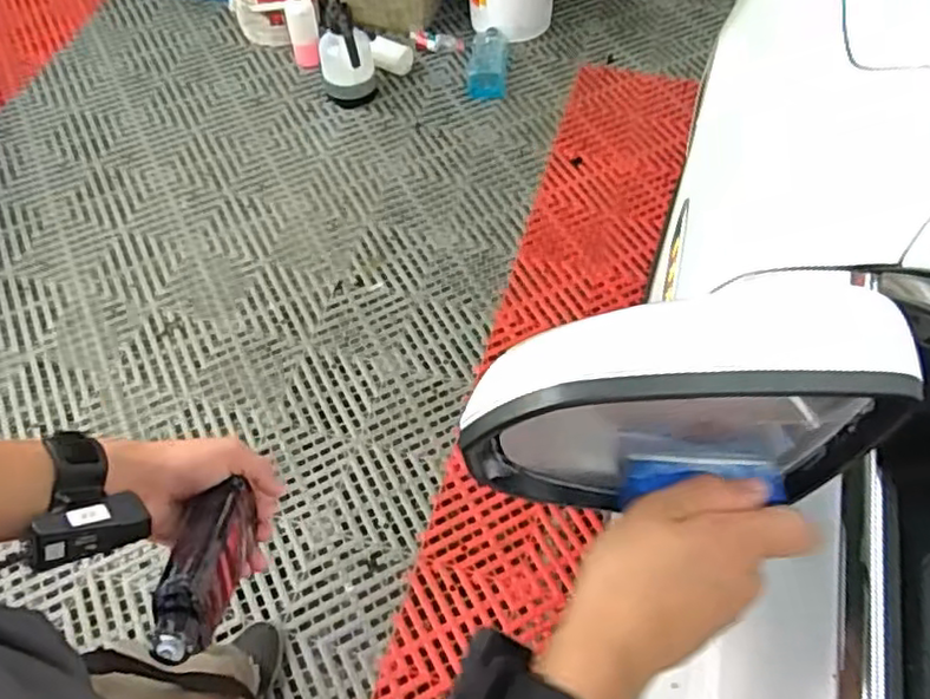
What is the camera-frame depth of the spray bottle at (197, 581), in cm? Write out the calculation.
Edge pixels: (238, 474), (167, 665)
Physical size across the view ~ 14.2 cm
Apparent size = sqrt((238 - 167)**2 + (665 - 474)**2) = 204 px
Focal length ~ 740 px
Depth = focal length * physical size / apparent size = 740 * 14.2 / 204 = 51.5 cm
